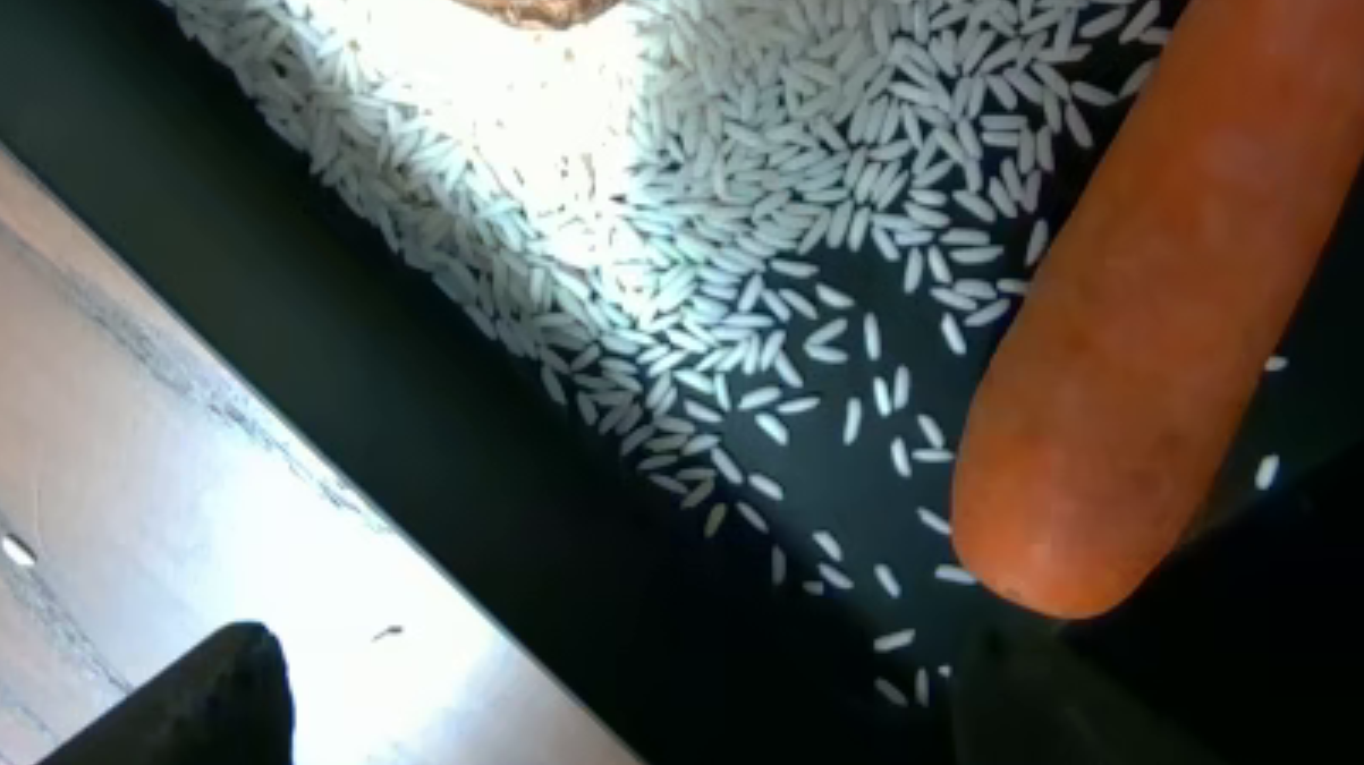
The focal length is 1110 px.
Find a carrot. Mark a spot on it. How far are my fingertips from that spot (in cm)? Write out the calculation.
Where the fingertips would meet: at (613, 678), depth ≈ 9.5 cm
Carrot: at (1117, 385), depth ≈ 13.3 cm
Forward = object depth − fingertip depth = 13.3 − 9.5 = 3.8 cm
Right of the fingertips ≈ 6.1 cm
Down from the fingertips ≈ -2.2 cm
Straight-line distance = √(forward² + right² + down²) = √(3.8² + 6.1² + (-2.2)²) = 7.5 cm
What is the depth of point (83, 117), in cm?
13.9
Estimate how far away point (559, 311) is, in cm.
16.5
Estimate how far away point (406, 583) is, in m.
0.186
